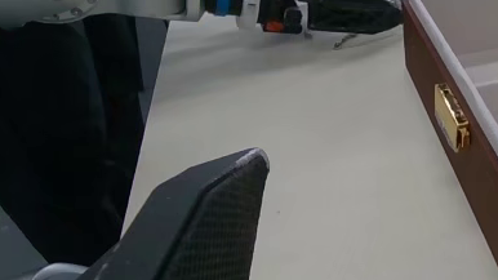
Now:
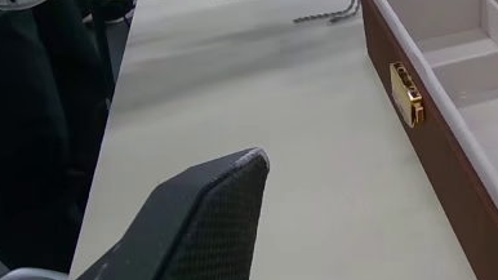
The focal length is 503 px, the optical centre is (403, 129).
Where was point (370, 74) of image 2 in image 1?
[410, 91]
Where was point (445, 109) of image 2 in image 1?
[493, 135]
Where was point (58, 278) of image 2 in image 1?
hidden
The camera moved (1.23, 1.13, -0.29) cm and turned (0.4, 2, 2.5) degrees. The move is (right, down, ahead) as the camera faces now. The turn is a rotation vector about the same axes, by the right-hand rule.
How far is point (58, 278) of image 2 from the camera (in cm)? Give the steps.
Match in image 1: hidden, so can't triangulate
Estimated depth ~ 38.5 cm
